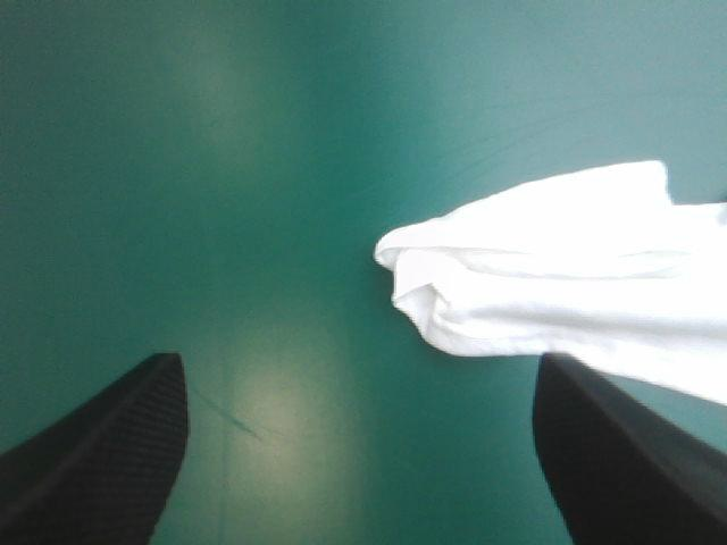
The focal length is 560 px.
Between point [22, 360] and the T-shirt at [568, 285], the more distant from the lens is point [22, 360].
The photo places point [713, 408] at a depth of twenty-eight centimetres.
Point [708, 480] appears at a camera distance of seven centimetres.
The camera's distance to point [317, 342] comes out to thirty-two centimetres.
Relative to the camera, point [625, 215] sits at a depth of twenty-nine centimetres.
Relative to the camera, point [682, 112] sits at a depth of twenty-nine centimetres.
